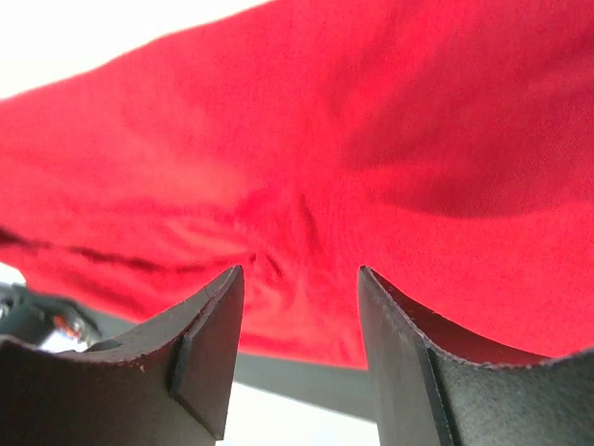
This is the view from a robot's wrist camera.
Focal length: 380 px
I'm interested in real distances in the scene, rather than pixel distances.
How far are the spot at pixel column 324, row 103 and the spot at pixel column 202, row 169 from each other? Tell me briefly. It's about 3.3 inches.
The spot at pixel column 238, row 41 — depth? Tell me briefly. 6.2 inches.
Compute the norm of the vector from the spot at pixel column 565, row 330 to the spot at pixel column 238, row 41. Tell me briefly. roughly 8.3 inches
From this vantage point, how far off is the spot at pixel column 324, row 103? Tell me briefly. I'd say 6.3 inches.
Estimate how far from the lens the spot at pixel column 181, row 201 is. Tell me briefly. Roughly 9.2 inches from the viewpoint.
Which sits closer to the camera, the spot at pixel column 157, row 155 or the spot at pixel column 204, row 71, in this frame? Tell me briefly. Looks like the spot at pixel column 204, row 71.
